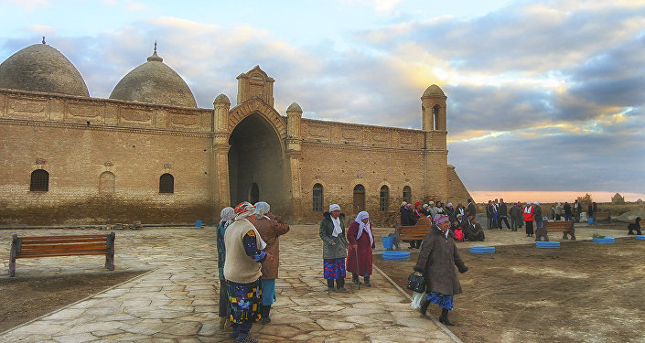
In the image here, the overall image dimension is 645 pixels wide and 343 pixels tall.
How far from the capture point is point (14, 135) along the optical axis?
1941 centimetres

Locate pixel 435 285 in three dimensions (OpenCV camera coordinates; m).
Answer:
(1.51, 1.54, 5.84)

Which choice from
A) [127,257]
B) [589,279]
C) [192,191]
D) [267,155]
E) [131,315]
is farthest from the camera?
[267,155]

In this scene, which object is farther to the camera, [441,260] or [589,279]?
[589,279]

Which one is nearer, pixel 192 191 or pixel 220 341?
pixel 220 341

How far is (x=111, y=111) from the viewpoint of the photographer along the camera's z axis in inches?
837

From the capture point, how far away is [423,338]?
5051 mm

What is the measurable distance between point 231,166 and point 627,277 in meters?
23.9

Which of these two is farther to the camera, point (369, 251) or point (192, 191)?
point (192, 191)

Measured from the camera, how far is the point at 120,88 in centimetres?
2656

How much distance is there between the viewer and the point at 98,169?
20.7 meters

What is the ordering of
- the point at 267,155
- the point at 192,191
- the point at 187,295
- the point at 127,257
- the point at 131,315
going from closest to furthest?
the point at 131,315, the point at 187,295, the point at 127,257, the point at 192,191, the point at 267,155

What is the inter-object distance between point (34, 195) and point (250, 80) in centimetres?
1192

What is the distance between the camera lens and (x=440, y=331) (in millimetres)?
5359

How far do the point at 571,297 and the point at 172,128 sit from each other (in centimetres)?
1983

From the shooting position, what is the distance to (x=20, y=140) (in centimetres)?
1948

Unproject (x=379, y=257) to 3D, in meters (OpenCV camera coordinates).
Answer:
(1.57, 2.37, 12.01)

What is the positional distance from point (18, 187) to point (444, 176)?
24.3m

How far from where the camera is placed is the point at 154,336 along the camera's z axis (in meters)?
5.03

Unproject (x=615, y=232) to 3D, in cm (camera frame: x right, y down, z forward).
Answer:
(1340, 280, 1991)

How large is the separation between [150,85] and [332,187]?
12493 millimetres

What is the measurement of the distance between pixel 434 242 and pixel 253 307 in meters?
2.64

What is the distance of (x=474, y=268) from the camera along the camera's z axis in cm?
1020
